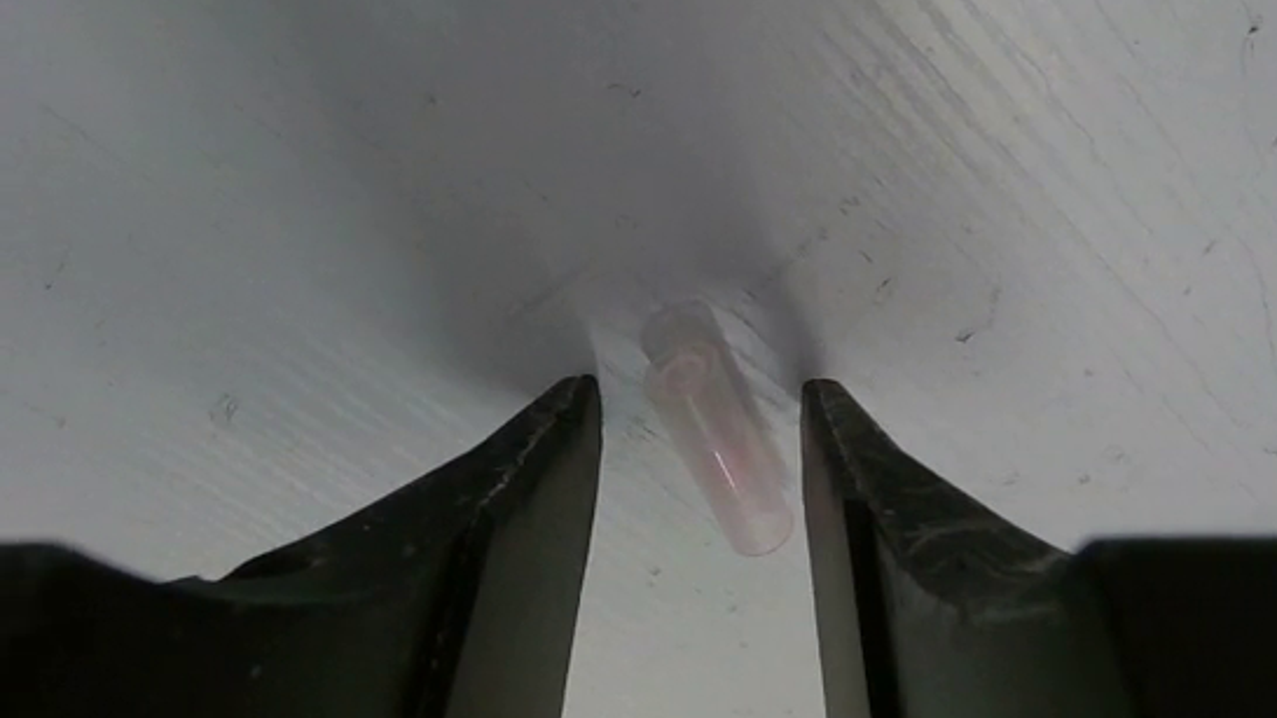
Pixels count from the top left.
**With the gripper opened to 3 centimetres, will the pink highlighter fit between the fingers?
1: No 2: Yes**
2

